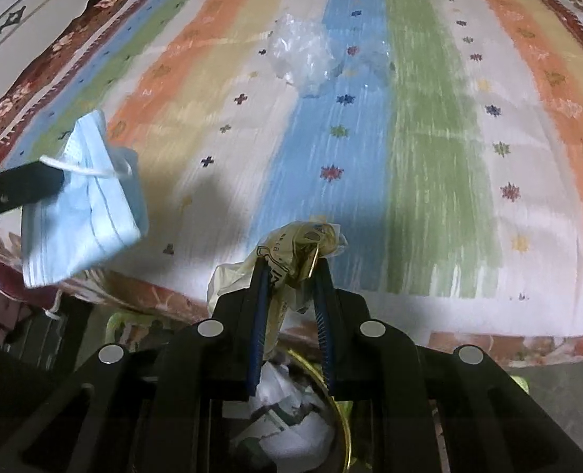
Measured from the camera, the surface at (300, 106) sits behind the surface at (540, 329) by 6 inches.
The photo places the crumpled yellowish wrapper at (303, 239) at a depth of 5 inches.
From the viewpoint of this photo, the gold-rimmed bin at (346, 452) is 10 inches away.
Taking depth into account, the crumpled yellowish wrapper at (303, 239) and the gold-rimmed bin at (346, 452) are 9 inches apart.
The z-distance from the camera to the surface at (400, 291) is 10 inches.
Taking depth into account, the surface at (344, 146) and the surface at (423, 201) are 4 inches apart.
